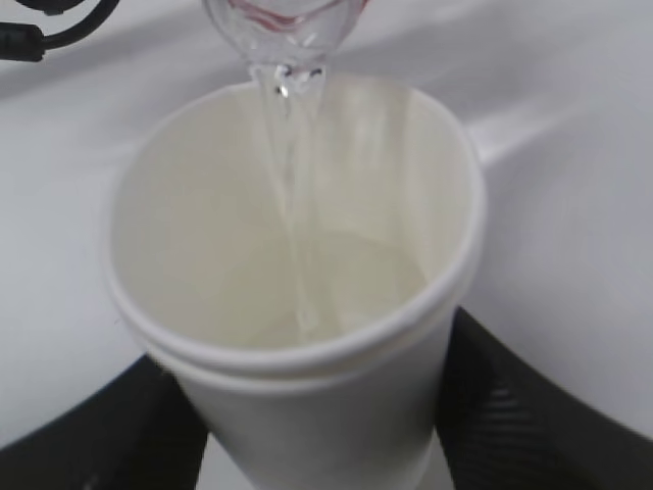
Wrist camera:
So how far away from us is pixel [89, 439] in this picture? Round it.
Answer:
0.07m
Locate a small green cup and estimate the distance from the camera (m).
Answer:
I can't spot any small green cup.
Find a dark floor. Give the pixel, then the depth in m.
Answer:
I can't answer that: there isn't a dark floor in the photo.
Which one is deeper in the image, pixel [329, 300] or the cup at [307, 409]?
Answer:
pixel [329, 300]
